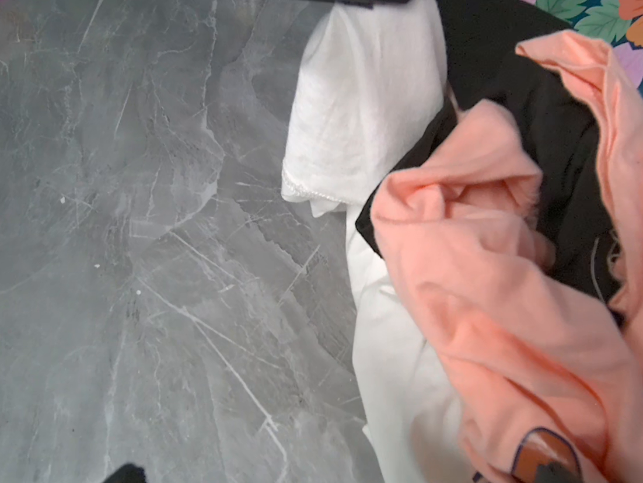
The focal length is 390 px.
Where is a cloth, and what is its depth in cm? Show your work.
Pixel: (368, 98)
Edge pixels: (296, 87), (433, 114)
Size in the image = √((433 − 296)² + (114 − 87)²) = 140 px
Actual size ≈ 6.3 cm
Distance = focal length × actual size ÷ size in the image = 390 × 6.3 ÷ 140 = 17.6 cm
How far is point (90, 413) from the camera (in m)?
0.23
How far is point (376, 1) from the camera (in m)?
0.14
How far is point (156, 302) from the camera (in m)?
0.27
